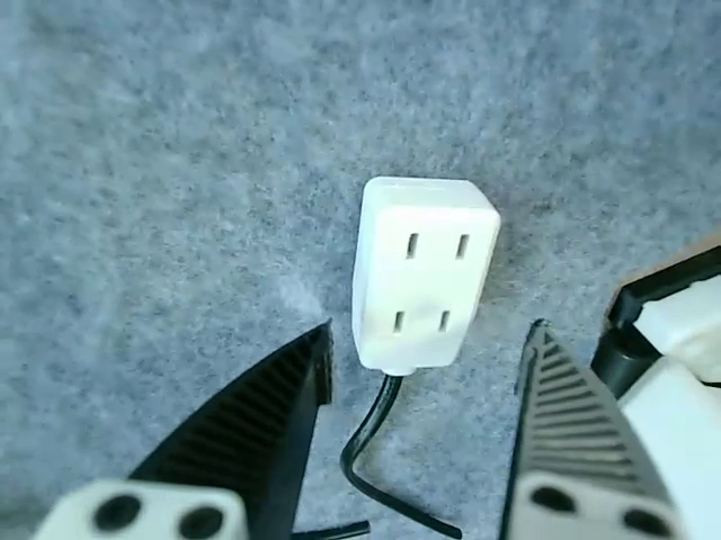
Which of the two, the surface at <242, 271> or the surface at <383, 482>, is further from the camera?
[1] the surface at <383, 482> [2] the surface at <242, 271>
[1] the surface at <383, 482>
distance from camera to the white two-outlet socket at <421, 271>?
[1] 24 cm [2] 12 cm
[2] 12 cm
The surface at <611, 105> vs the surface at <166, 500>, which is nearer the lens?
[1] the surface at <166, 500> [2] the surface at <611, 105>
[1] the surface at <166, 500>
Camera distance of the surface at <429, 242>?
[1] 7 cm [2] 11 cm
[2] 11 cm
Now find how far the white two-outlet socket at <421, 271> is from the surface at <242, 271>.
[1] 3 cm [2] 5 cm
[2] 5 cm
Judge whether the surface at <337, 266> lies more than 20 cm away from the camera.
[1] No [2] Yes
[1] No
What is the depth value of the surface at <380, 304>?
[1] 4 cm [2] 12 cm [3] 2 cm [4] 7 cm
[2] 12 cm
